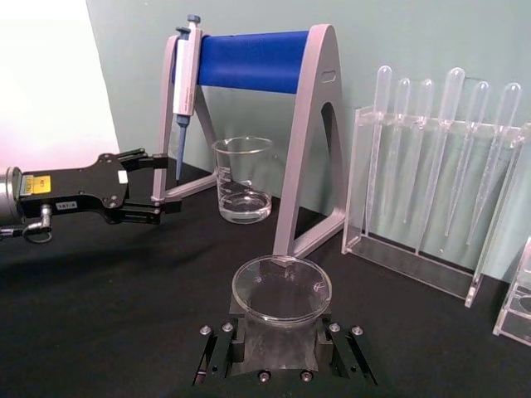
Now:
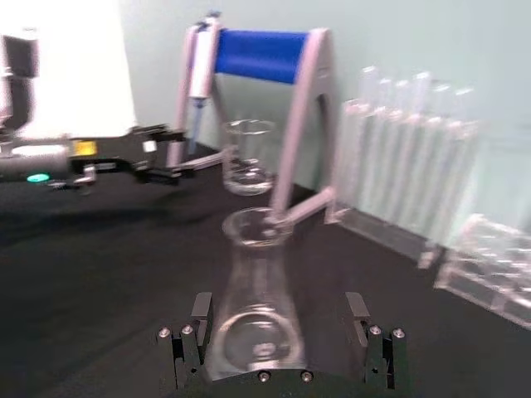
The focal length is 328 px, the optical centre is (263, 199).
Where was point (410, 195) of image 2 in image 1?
[439, 216]
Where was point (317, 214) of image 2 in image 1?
[327, 243]
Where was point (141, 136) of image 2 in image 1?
[111, 165]
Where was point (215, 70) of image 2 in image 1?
[198, 83]
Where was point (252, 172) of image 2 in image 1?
[249, 195]
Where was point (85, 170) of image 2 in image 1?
[41, 212]
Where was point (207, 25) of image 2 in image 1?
[187, 32]
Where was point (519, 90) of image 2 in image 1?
out of view
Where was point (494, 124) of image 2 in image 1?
out of view
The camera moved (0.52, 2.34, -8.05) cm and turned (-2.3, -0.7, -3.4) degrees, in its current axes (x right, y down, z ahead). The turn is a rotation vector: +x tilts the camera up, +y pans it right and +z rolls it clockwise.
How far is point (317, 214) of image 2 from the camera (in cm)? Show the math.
In image 1: (327, 243)
Lens distortion: small
With the camera's turn undone = (327, 243) rotated by (2.3, 0.7, 3.4) degrees = (329, 234)
Parallax in y = 234 - 214 = 20 px
Pixels from centre = 234 - 199 = 35 px
Depth = (focal length · move down - pixels from centre · move ahead) / parallax = (328 · 2.34 - 35 · (-8.05)) / 20 = (767.52 - (-281.75)) / 20 = 1049.27 / 20 = 52.5 cm
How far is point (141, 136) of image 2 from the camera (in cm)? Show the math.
In image 1: (111, 165)
Lens distortion: small
With the camera's turn undone = (111, 165) rotated by (2.3, 0.7, 3.4) degrees = (118, 143)
Parallax in x = 118 - 141 = -23 px
Pixels from centre = 118 - 263 = -145 px
Depth = (focal length · move right - pixels from centre · move ahead) / parallax = (328 · 0.52 - (-145) · (-8.05)) / (-23) = (170.56 - 1167.25) / (-23) = -996.69 / (-23) = 43.3 cm
